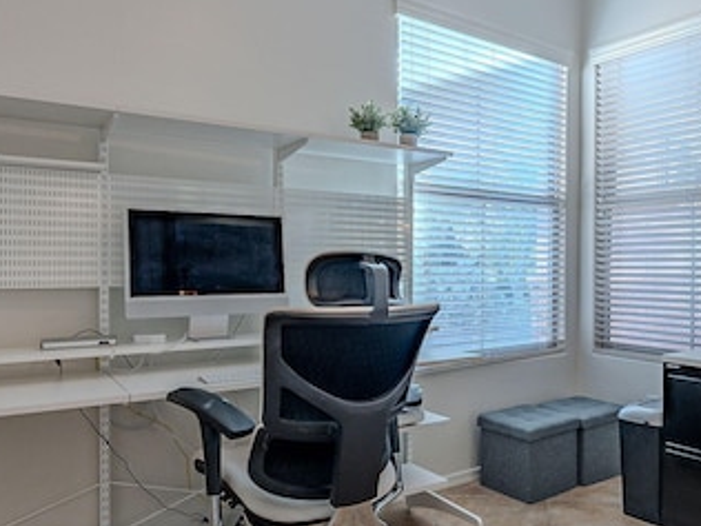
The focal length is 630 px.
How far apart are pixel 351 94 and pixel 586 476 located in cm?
234

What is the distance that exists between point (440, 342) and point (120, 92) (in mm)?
1854

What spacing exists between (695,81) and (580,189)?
3.15 ft

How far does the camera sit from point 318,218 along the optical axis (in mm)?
2948

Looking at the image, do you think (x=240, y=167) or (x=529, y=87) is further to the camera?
(x=529, y=87)

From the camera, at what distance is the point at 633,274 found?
11.5 feet

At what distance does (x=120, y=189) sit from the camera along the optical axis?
255 centimetres

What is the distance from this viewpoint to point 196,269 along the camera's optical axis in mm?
2466

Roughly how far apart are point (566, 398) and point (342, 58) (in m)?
2.37

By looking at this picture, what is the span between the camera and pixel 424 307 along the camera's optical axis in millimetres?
1778

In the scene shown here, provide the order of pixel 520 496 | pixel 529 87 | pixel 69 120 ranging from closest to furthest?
pixel 69 120, pixel 520 496, pixel 529 87

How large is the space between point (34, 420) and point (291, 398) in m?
1.21

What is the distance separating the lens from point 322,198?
9.70ft

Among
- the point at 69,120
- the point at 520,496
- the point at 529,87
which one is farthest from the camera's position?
the point at 529,87

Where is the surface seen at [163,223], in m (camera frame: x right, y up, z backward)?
(-0.64, 0.14, -2.43)

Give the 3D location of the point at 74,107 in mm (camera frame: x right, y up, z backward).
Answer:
(-862, 501, -2250)

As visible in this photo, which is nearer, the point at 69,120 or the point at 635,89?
the point at 69,120

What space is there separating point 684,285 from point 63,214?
295 centimetres

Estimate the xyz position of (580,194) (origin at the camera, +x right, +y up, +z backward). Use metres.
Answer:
(1.49, 0.44, -3.85)

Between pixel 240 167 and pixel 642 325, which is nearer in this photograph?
pixel 240 167

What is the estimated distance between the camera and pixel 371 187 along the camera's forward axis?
3125 mm

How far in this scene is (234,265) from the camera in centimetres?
254

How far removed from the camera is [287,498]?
1802 millimetres
